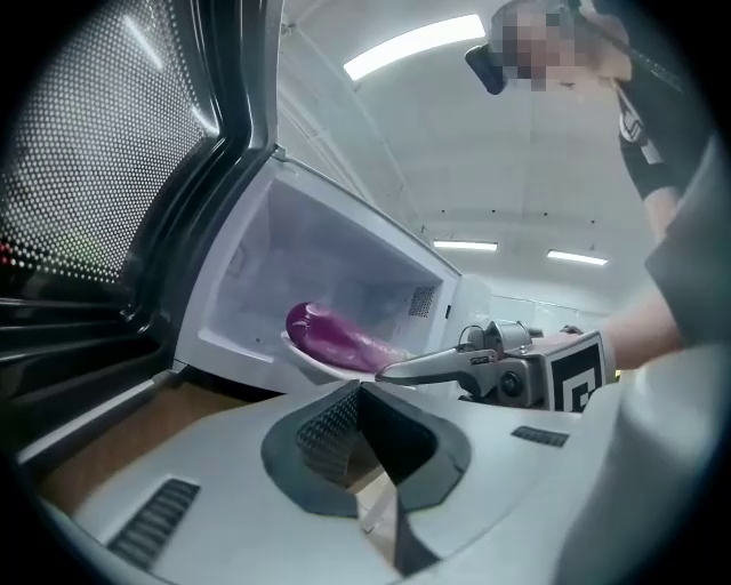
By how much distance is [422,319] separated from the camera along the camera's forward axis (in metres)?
0.278

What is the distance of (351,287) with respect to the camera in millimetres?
465

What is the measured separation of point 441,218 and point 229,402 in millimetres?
4199

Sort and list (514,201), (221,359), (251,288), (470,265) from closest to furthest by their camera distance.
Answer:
(221,359)
(251,288)
(514,201)
(470,265)

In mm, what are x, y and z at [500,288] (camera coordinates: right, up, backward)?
(2960, 93, -3217)

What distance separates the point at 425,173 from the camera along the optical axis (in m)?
2.666

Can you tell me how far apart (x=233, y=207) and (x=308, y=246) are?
0.772ft

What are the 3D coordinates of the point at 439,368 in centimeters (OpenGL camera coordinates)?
(6.7, -6.9, -14.3)

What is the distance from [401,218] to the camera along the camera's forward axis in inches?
138.07

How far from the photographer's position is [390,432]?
2.79 inches

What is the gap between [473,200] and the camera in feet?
9.172

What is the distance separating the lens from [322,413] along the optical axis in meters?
0.066

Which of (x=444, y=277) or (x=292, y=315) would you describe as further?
(x=444, y=277)

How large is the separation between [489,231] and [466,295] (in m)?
3.954

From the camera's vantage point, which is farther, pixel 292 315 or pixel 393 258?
pixel 393 258

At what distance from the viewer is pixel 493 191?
2.412m

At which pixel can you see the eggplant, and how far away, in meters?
(334, 338), 0.147 meters

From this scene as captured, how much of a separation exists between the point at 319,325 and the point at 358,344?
0.041 metres

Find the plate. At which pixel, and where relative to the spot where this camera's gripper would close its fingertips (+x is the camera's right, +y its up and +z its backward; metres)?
[299,352], offset (-0.062, 0.004, -0.022)
